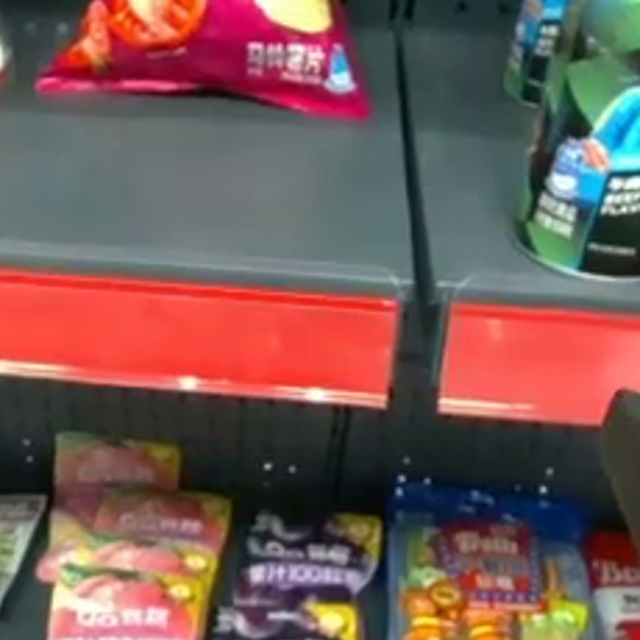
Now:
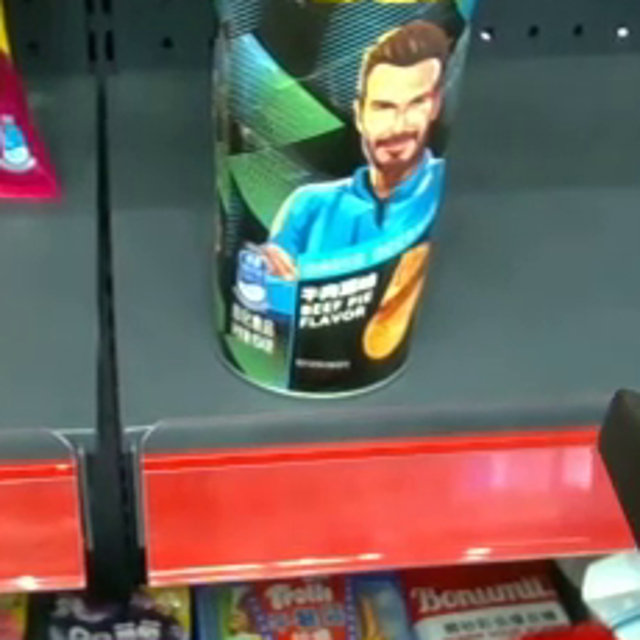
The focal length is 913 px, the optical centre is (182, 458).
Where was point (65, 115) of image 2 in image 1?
[367, 59]
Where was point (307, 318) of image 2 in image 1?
[609, 206]
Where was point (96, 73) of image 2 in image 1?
[394, 28]
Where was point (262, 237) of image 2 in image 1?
[585, 133]
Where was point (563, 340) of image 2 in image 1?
out of view
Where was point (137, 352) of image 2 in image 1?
[446, 232]
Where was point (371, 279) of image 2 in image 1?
out of view
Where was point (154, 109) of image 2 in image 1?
[447, 60]
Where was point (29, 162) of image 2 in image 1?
[349, 86]
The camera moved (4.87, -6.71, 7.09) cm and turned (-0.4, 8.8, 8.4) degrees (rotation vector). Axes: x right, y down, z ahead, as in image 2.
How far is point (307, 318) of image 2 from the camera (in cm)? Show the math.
In image 1: (609, 206)
Lens distortion: small
Without the rotation = (609, 206) rotated by (0.4, -8.8, -8.4) degrees = (411, 166)
Parallax in y = 166 − 318 = -152 px
Pixels from centre = 166 − 458 = -292 px
Depth = (focal length × move down − pixels from centre × move ahead) ÷ parallax = (913 × (-6.71) − (-292) × 7.09) ÷ (-152) = (-6126.23 − (-2070.28)) ÷ (-152) = -4055.95 ÷ (-152) = 26.7 cm
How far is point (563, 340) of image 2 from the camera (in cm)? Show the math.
In image 1: out of view, so can't triangulate
Depth by eye ≈ 30.2 cm
